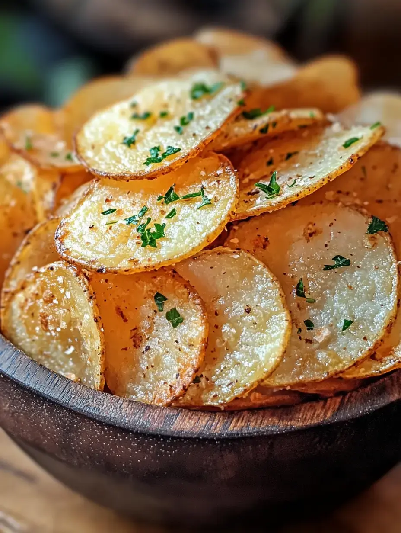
length (the chopped parsley seen at (159, 157)) (mm): 13
est. length of the parsley flake seen at (204, 90) (mm): 13
dist the crispy potato chip seen at (326, 287) to the parsley flake seen at (204, 90) (mm): 93
the crispy potato chip seen at (326, 287) depth estimate (mm): 257
